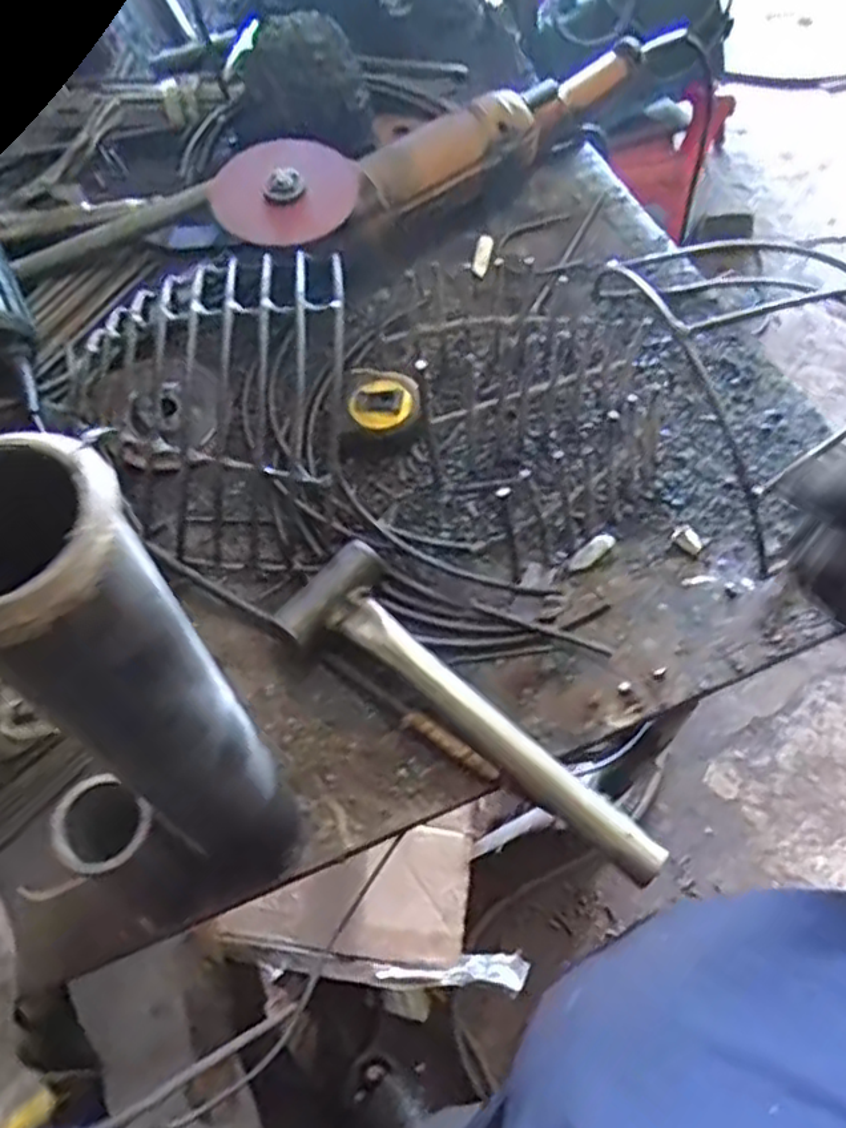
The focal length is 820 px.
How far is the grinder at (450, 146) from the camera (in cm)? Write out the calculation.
Edge pixels: (211, 179), (688, 39)
True size across the line of sight ≈ 38.6 cm
Size in the image = √((688 − 211)² + (179 − 39)²) = 497 px
Depth = focal length × true size / size in the image = 820 × 38.6 / 497 = 63.7 cm
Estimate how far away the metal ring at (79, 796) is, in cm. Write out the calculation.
Edge pixels: (69, 871), (142, 798)
True size across the line of sight ≈ 4.4 cm
Size in the image = √((142 − 69)² + (871 − 798)²) = 103 px
Depth = focal length × true size / size in the image = 820 × 4.4 / 103 = 35.0 cm
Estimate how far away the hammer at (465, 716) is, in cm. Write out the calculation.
Edge pixels: (324, 566), (645, 885)
True size across the line of sight ≈ 25.2 cm
Size in the image = √((645 − 324)² + (885 − 566)²) = 453 px
Depth = focal length × true size / size in the image = 820 × 25.2 / 453 = 45.6 cm
